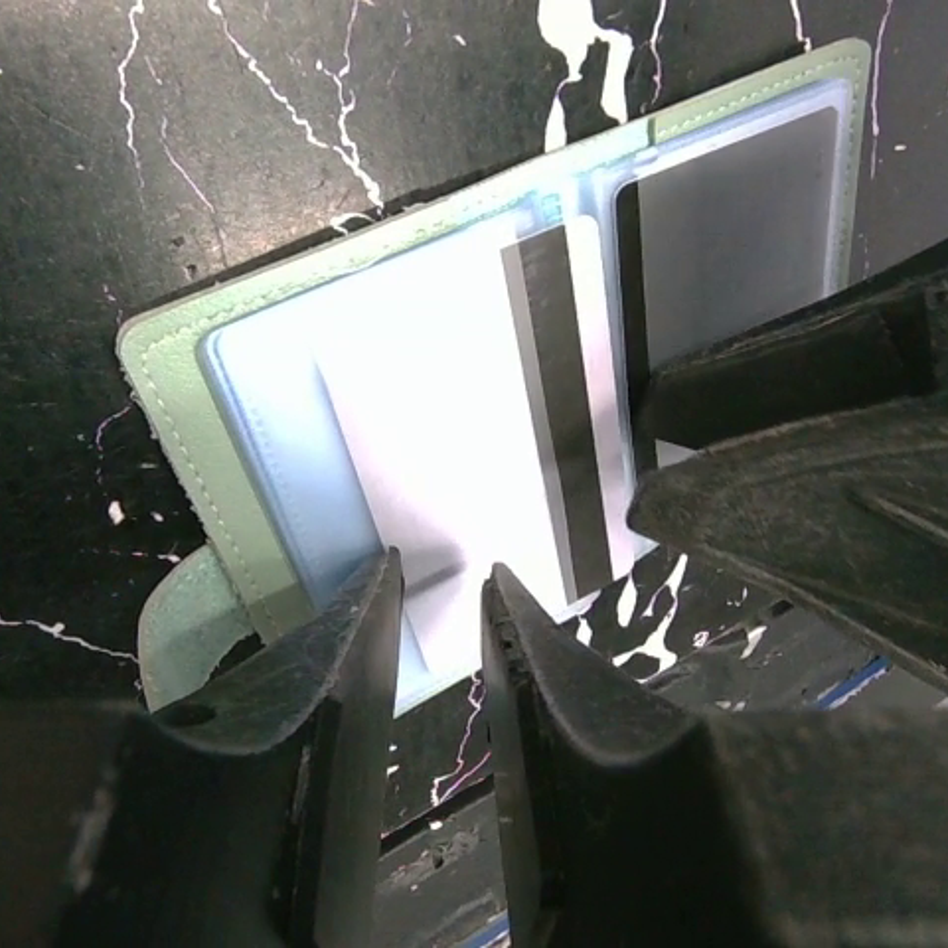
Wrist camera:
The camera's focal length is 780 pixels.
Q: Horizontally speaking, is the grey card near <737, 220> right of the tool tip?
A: Yes.
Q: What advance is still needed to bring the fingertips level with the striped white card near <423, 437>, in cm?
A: Close to 1.6 cm.
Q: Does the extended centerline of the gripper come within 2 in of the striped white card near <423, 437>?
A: Yes.
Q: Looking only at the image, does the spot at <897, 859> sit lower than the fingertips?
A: Yes.
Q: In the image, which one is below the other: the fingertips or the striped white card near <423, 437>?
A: In the image, the fingertips are below the striped white card near <423, 437>.
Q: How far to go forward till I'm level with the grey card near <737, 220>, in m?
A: 0.062 m.
